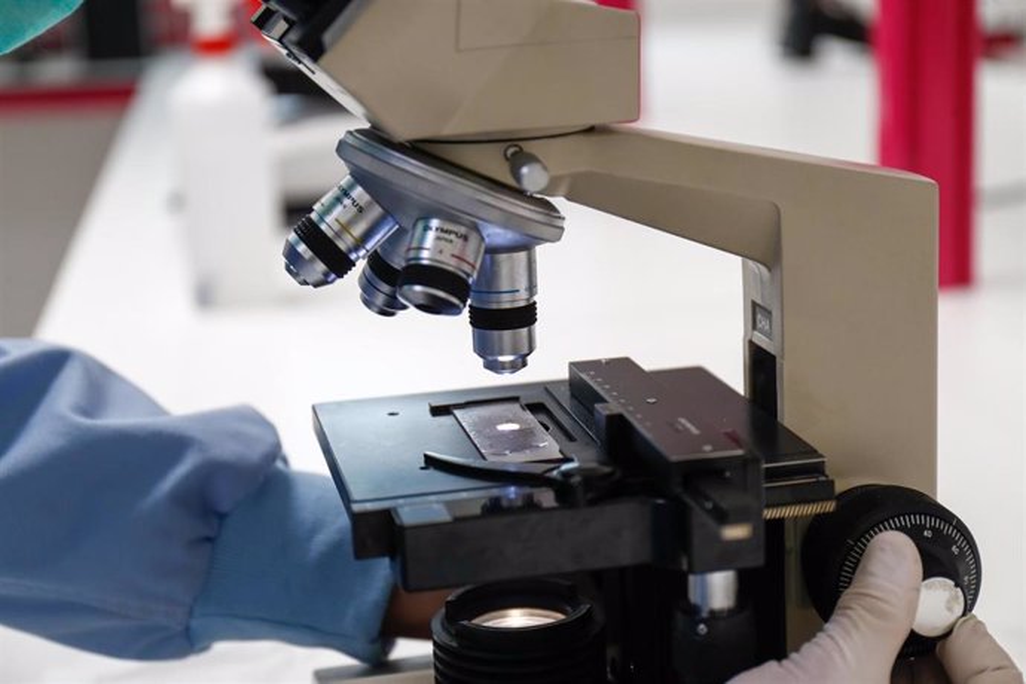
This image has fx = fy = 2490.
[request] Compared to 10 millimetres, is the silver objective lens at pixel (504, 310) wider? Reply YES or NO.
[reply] YES
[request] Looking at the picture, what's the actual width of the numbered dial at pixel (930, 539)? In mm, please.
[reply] Around 55 millimetres, I'd say.
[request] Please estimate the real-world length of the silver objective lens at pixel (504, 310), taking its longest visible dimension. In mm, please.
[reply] It measures roughly 40 millimetres.
